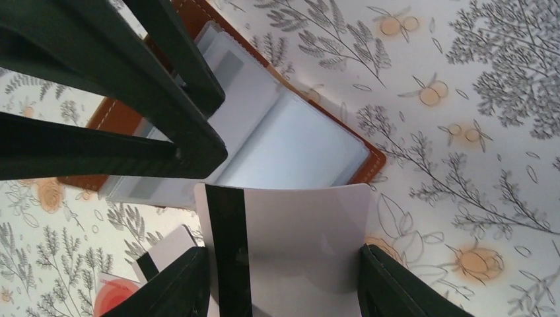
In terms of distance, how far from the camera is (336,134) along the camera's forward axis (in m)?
0.165

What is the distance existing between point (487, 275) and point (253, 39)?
7.62 inches

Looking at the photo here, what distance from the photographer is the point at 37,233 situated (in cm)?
23.8

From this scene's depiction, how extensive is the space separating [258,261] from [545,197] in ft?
0.487

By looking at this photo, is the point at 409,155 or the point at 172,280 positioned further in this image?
the point at 409,155

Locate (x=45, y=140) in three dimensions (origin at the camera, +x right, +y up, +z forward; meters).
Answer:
(-0.061, 0.005, 0.072)

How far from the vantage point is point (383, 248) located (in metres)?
0.160

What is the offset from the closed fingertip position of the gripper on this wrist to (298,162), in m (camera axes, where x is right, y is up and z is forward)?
(0.008, 0.033, 0.076)

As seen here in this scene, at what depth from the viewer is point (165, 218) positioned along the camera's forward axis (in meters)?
0.202

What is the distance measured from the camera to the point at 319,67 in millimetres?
175

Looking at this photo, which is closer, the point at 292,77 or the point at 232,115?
the point at 232,115

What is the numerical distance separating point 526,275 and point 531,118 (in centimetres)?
7.9

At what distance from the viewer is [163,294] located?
0.064 m

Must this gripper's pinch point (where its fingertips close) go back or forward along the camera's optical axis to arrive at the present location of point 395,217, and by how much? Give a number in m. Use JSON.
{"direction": "forward", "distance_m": 0.064}

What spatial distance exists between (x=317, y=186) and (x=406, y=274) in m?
0.100

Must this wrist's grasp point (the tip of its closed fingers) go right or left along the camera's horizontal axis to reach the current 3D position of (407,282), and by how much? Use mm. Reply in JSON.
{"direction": "right", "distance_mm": 27}

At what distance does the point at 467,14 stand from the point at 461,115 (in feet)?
0.182

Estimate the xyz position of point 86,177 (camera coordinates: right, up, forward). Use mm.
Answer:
(-88, -8, 128)

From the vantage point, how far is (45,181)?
0.238 m

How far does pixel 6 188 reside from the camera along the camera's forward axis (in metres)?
0.251

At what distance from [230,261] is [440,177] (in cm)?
12.3

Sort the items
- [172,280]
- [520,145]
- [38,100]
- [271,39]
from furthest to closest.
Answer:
[38,100] → [271,39] → [520,145] → [172,280]

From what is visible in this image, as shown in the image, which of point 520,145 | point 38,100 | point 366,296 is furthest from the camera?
point 38,100

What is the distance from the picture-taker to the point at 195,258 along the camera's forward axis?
0.273 ft

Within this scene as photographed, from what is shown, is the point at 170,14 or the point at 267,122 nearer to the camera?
the point at 170,14

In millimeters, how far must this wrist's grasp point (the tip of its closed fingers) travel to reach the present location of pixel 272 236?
15

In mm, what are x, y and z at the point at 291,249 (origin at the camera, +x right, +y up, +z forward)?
(3, -27, 87)
